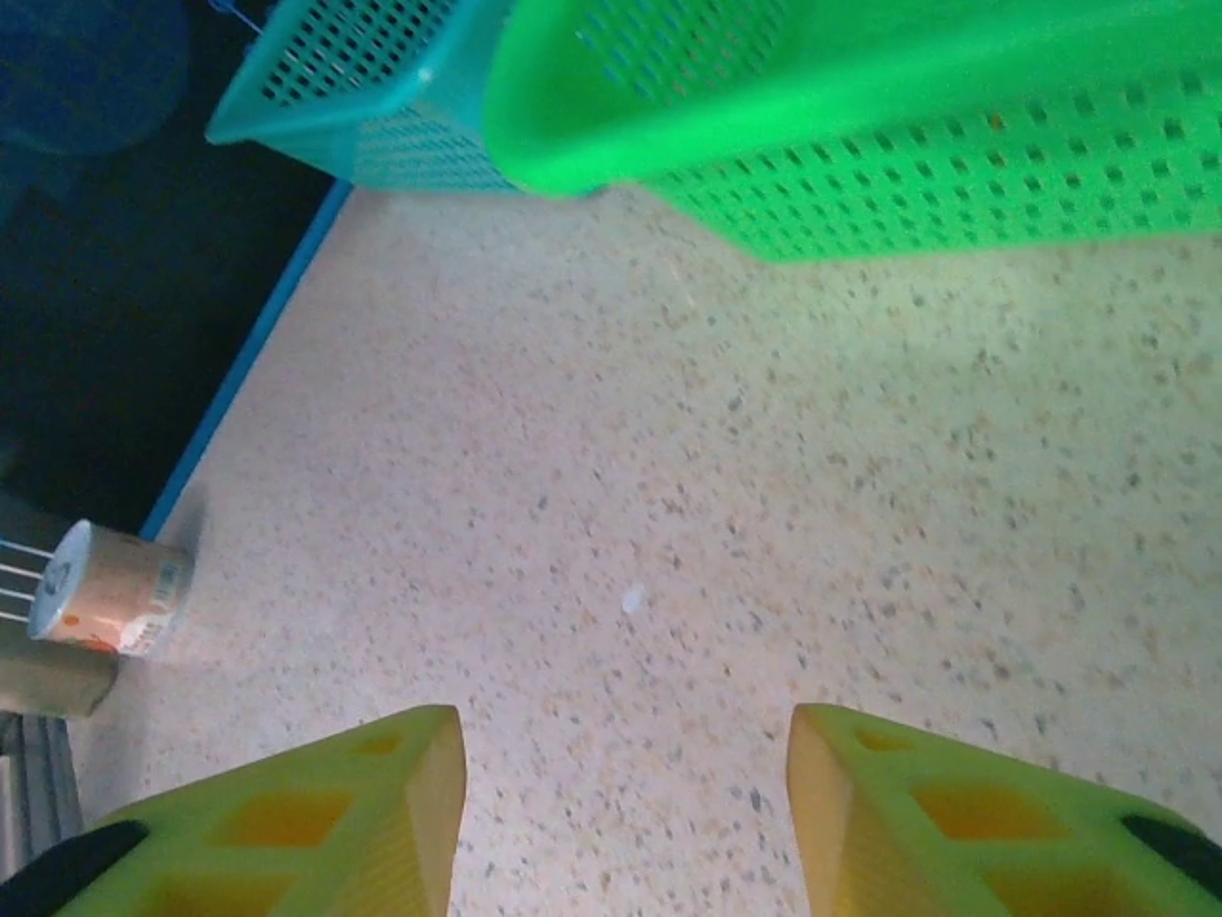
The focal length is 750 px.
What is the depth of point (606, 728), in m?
0.23
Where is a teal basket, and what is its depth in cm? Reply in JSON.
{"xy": [363, 90], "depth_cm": 27.9}
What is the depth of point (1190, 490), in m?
0.15
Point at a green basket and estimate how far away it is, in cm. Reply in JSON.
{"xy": [821, 128], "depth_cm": 13.0}
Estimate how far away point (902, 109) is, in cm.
11.8
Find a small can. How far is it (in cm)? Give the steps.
Position in the image: (111, 587)
Opposite edges: (43, 574), (176, 615)
Size in the image = √((176 − 43)² + (615 − 574)²) = 139 px
Real size ≈ 9.0 cm
Distance = focal length × real size / size in the image = 750 × 9.0 / 139 = 48.6 cm
